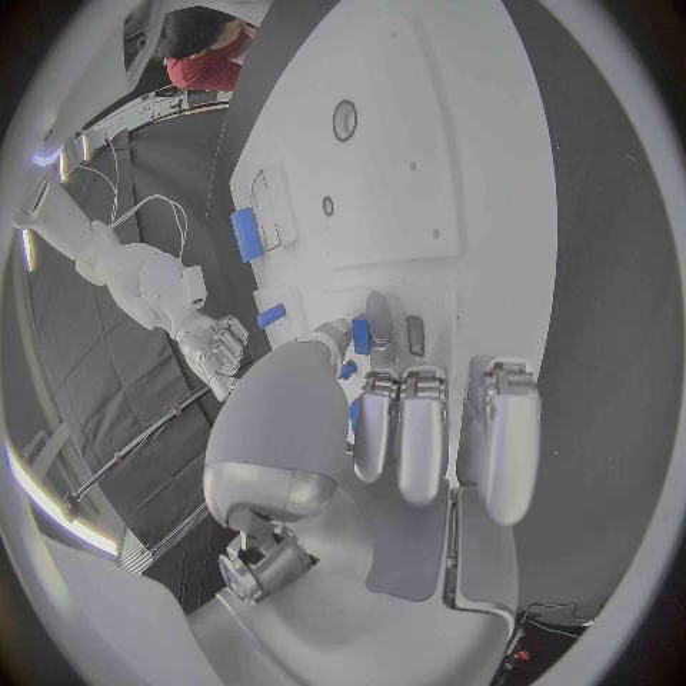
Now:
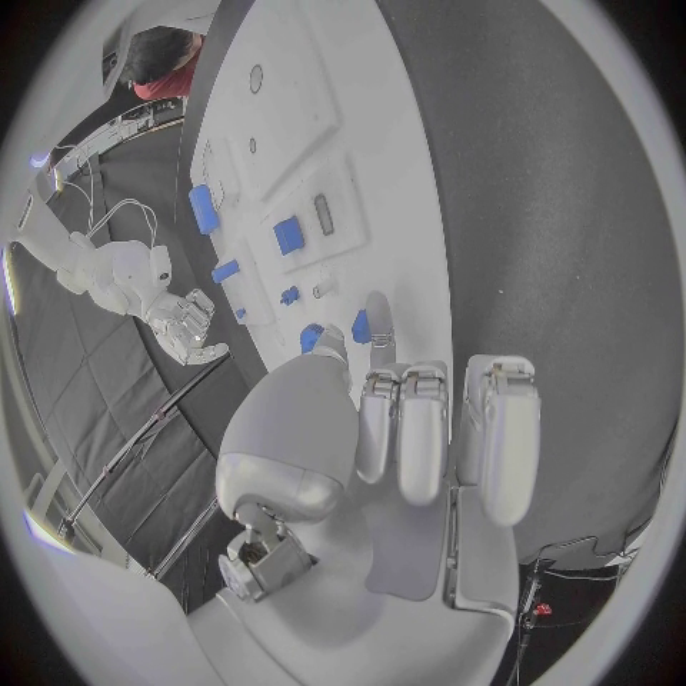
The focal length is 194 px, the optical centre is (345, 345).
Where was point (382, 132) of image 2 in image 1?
[509, 293]
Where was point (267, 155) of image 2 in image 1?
[349, 229]
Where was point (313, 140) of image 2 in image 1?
[424, 256]
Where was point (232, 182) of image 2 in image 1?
[289, 226]
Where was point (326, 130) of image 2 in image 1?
[445, 256]
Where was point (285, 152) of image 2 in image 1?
[377, 242]
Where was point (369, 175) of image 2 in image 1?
[479, 326]
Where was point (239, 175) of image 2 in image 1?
[298, 220]
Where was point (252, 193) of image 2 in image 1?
[315, 250]
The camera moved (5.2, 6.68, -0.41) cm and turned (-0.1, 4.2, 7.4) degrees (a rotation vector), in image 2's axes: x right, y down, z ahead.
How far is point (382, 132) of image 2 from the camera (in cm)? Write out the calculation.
Match in image 1: (509, 293)
Lens distortion: too large to triangulate
Depth ≈ 8.6 cm
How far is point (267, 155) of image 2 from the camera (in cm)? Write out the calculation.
Match in image 1: (349, 229)
Lens distortion: too large to triangulate
Depth ≈ 13.1 cm
